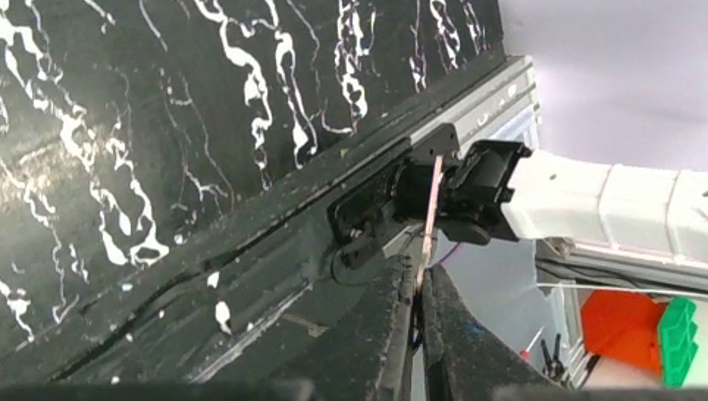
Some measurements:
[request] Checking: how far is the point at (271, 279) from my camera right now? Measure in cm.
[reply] ~55cm
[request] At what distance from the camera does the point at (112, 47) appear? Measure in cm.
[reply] ~43cm
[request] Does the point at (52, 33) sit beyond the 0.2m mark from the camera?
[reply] Yes
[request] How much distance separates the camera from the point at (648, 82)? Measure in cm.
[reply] ~71cm
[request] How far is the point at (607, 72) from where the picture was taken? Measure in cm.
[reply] ~74cm
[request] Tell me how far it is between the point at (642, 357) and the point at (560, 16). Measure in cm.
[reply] ~238cm
